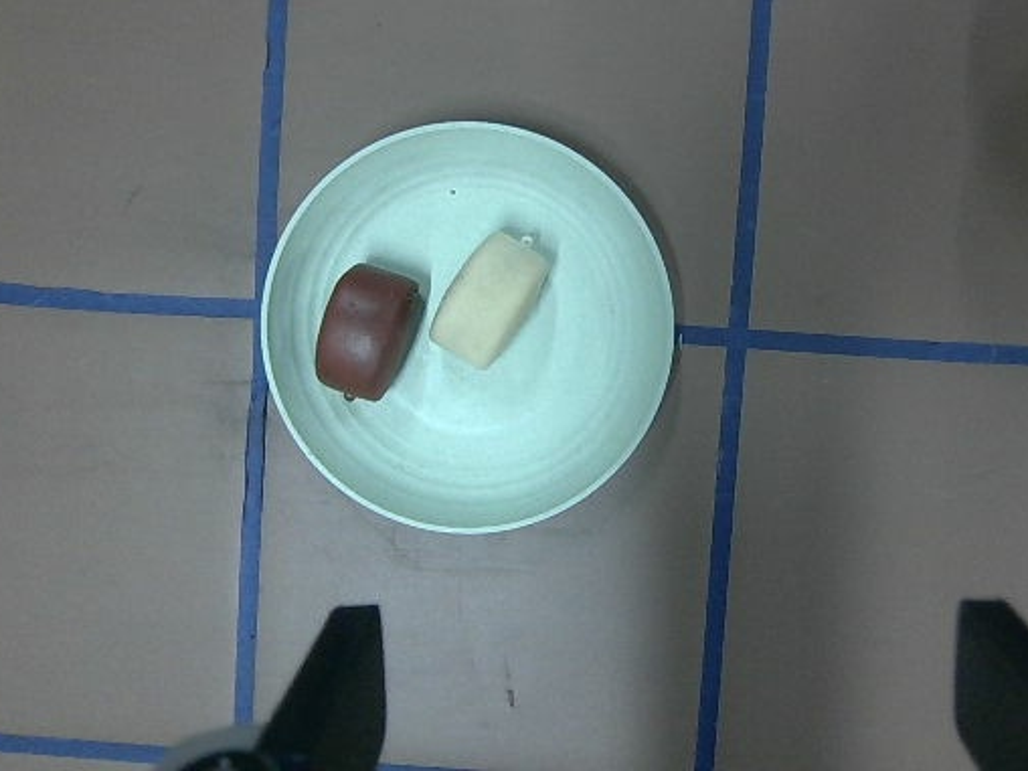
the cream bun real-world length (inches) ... 2.8
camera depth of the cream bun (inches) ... 17.6
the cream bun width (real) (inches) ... 1.5
